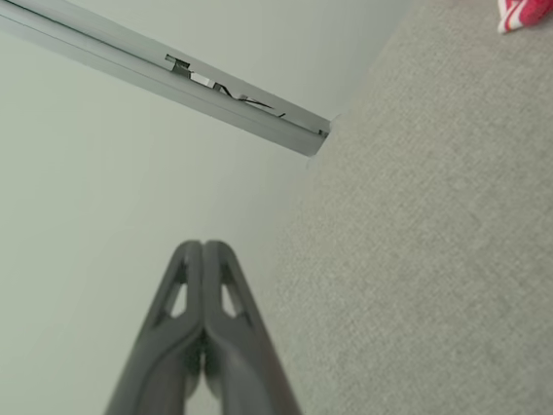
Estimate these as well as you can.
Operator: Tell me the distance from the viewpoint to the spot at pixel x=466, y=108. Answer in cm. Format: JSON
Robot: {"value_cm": 25.9}
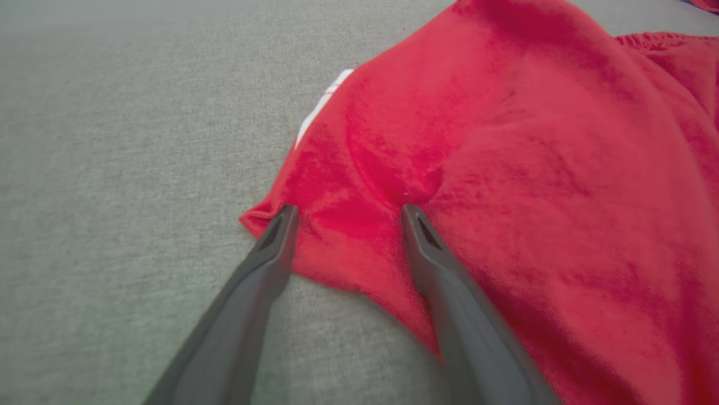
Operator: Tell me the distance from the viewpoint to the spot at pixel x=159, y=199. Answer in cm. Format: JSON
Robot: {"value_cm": 10.7}
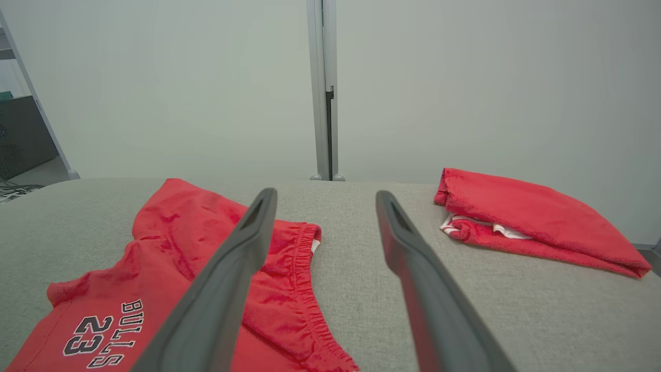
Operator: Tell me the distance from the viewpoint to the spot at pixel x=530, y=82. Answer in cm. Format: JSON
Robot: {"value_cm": 59.0}
